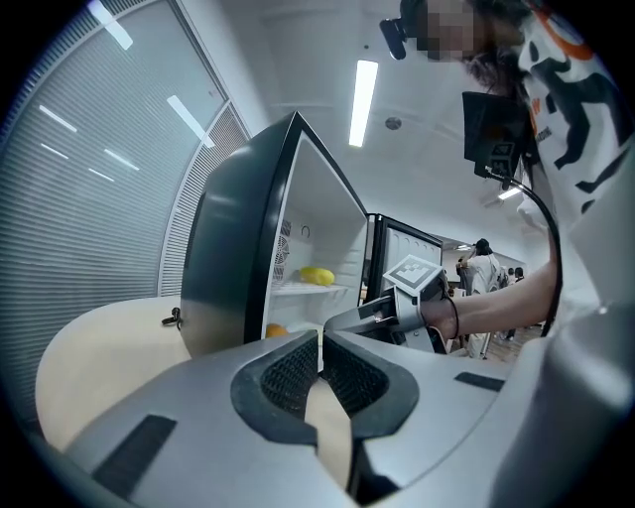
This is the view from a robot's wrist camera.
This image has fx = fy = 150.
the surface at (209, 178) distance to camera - 31.6 centimeters
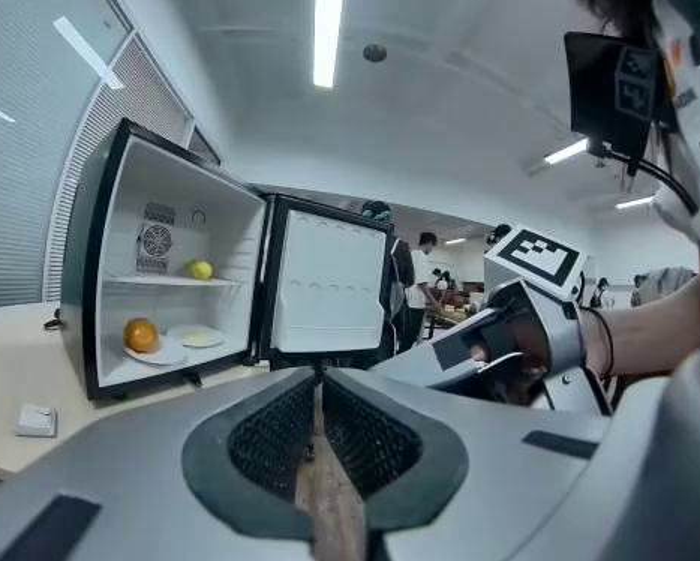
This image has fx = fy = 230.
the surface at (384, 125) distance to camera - 279.2 centimeters
